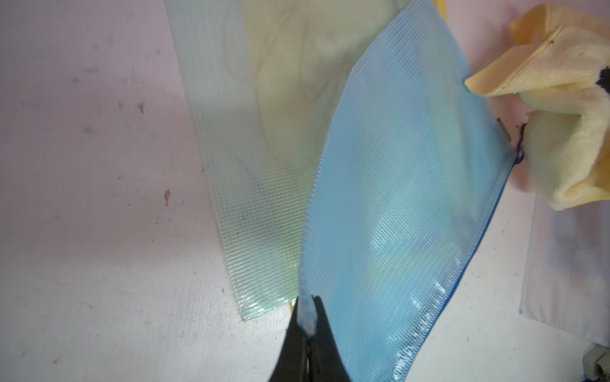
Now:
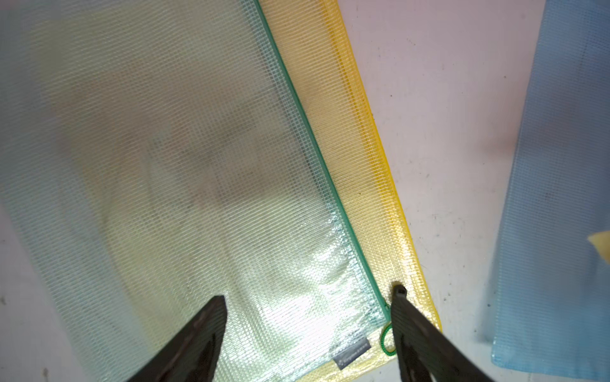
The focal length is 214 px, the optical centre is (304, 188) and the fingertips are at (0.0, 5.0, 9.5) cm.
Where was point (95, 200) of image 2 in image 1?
[253, 47]
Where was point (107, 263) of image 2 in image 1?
[252, 106]
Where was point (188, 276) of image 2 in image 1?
[317, 141]
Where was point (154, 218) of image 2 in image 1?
[299, 82]
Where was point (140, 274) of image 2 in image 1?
[278, 126]
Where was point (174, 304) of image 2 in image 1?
[301, 161]
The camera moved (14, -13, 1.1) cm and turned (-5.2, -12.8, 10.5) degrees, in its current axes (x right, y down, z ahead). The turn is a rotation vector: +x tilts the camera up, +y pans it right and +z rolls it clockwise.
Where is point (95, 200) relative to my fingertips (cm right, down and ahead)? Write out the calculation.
Match in image 1: (253, 47)
Lens distortion: small
Corrected for the turn = (253, 47) rotated by (5.2, 12.8, -10.5) degrees = (273, 32)
Disparity in x = 273 - 95 = 178 px
Pixels from centre = 273 - 304 = -31 px
Depth = (focal length × move right - pixels from centre × move ahead) / disparity = (214 × 14 - (-31) × 1.1) / 178 = (2996 - (-34.1)) / 178 = 3030.1 / 178 = 17.0 cm
Right of the camera = (x - centre x) × depth / focal length = (95 - 304) × 17.0 / 214 = -16.6 cm
Down from the camera = (y - centre y) × depth / focal length = (200 - 188) × 17.0 / 214 = 1.0 cm
From the fingertips = (right, down, depth) - fingertips = (-16.6, 1.0, 17.0) - (0.0, 5.0, 9.5) = (-16.6, -4.0, 7.5) cm
If I closed now, would that point be between the fingertips? no
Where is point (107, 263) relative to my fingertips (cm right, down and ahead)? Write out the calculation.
Match in image 1: (252, 106)
Lens distortion: small
Corrected for the turn = (252, 106) rotated by (5.2, 12.8, -10.5) degrees = (284, 93)
Disparity in x = 284 - 107 = 177 px
Pixels from centre = 284 - 304 = -20 px
Depth = (focal length × move right - pixels from centre × move ahead) / disparity = (214 × 14 - (-20) × 1.1) / 177 = (2996 - (-22)) / 177 = 3018 / 177 = 17.1 cm
Right of the camera ≈ -15.8 cm
Down from the camera ≈ 5.6 cm
From the fingertips = (right, down, depth) - fingertips = (-15.8, 5.6, 17.1) - (0.0, 5.0, 9.5) = (-15.8, 0.6, 7.6) cm
If I closed now, would that point be between the fingertips? no
